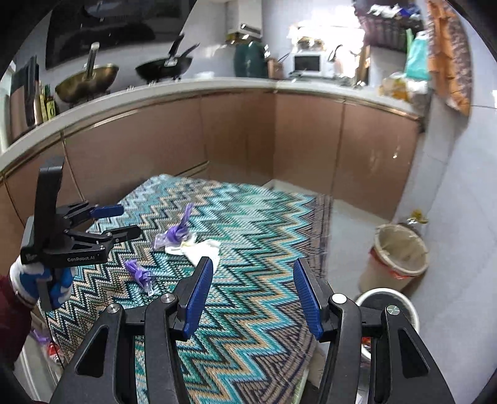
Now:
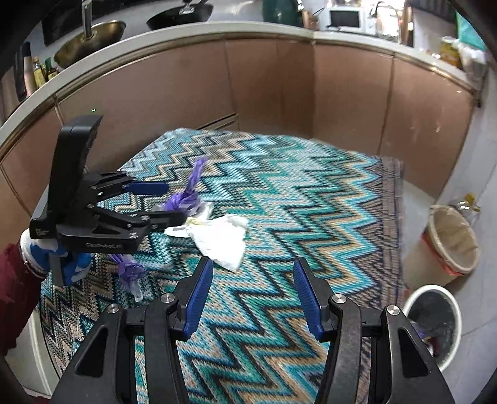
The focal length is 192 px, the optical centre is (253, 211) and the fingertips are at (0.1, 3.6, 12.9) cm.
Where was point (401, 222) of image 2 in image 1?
[327, 238]
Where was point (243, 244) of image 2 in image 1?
[218, 257]
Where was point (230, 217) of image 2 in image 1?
[209, 241]
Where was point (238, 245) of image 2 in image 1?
[215, 258]
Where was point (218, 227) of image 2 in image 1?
[201, 247]
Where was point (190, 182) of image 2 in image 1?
[183, 219]
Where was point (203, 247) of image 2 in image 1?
[193, 261]
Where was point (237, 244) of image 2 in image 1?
[214, 258]
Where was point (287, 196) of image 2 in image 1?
[245, 228]
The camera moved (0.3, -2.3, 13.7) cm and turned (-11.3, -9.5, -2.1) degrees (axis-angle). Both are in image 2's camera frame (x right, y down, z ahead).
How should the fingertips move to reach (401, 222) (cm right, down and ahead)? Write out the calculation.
Match in image 1: (327, 238)
Lens distortion: too large to triangulate
Estimated depth ≈ 20.6 cm
Right of the camera ≈ 20.3 cm
Down from the camera ≈ 1.4 cm
From the fingertips = (right, down, depth) - fingertips = (20.3, 1.4, 20.6) - (0.1, 3.6, 12.9) = (20.2, -2.2, 7.7) cm
Between the fingers? no
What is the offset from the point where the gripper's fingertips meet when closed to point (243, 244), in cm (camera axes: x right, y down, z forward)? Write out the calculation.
Match in image 1: (218, 257)
Lens distortion: too large to triangulate
Estimated depth ≈ 21.3 cm
Right of the camera = (x - centre x) * depth / focal length = (243 - 253) * 21.3 / 192 = -1.1 cm
Down from the camera = (y - centre y) * depth / focal length = (244 - 211) * 21.3 / 192 = 3.7 cm
From the fingertips = (right, down, depth) - fingertips = (-1.1, 3.7, 21.3) - (0.1, 3.6, 12.9) = (-1.2, 0.1, 8.4) cm
Between the fingers? no
